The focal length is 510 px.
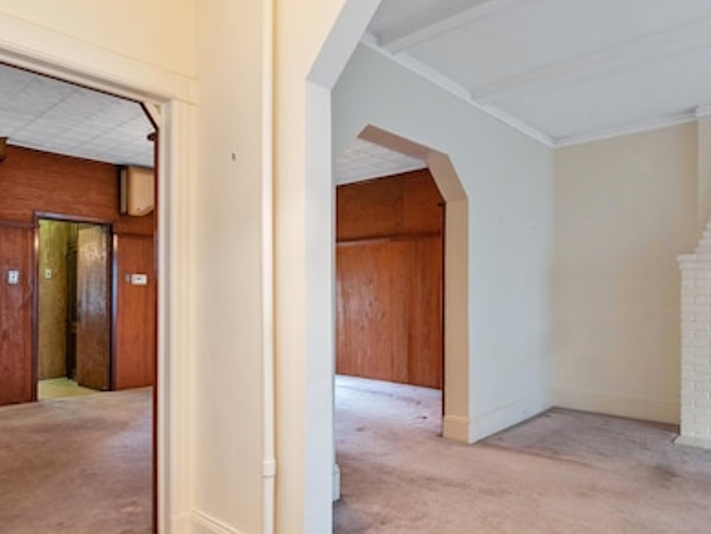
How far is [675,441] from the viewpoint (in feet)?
13.7

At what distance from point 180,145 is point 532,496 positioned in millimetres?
2812

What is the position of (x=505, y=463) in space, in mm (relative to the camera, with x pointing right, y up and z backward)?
(1096, -1445, -3673)

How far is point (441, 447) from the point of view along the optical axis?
13.4ft

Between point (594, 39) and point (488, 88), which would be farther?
point (488, 88)

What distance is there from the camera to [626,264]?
5.13m

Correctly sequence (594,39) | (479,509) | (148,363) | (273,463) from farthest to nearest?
(148,363)
(594,39)
(479,509)
(273,463)

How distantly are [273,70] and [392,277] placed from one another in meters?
5.02

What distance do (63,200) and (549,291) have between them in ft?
18.7

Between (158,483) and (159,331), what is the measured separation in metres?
0.73

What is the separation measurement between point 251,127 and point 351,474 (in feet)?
7.98

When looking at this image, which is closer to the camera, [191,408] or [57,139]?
[191,408]

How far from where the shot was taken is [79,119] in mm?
4908

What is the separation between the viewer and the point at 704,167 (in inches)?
182

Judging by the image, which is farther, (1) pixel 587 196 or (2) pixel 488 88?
(1) pixel 587 196

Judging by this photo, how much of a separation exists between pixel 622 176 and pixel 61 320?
797cm

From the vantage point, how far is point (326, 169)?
82.4 inches

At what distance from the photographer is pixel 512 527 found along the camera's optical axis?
265 centimetres

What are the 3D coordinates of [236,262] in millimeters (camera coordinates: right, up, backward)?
(-509, 14, -2209)

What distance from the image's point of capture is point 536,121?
499cm

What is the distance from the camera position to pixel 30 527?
265 centimetres

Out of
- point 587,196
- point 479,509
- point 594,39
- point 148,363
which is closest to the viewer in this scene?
point 479,509

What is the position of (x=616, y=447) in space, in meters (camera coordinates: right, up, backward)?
(2.10, -1.46, -4.04)
